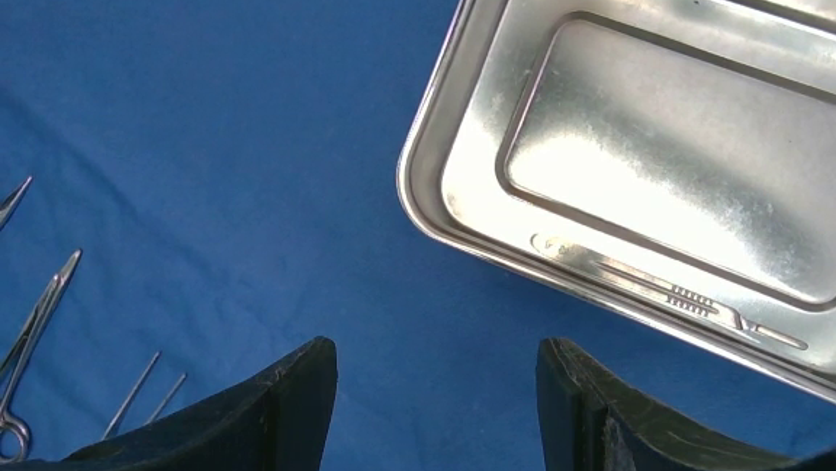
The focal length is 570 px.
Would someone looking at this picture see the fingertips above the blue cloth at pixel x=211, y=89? nope
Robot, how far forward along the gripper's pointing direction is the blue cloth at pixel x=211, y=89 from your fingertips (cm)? 19.8cm
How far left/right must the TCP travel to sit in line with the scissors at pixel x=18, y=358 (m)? left by 0.259m
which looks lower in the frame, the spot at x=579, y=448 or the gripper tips the spot at x=579, y=448
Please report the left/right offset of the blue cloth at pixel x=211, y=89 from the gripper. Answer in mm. left by 127mm
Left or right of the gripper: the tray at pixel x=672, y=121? right
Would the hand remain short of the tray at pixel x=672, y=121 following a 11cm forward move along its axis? yep
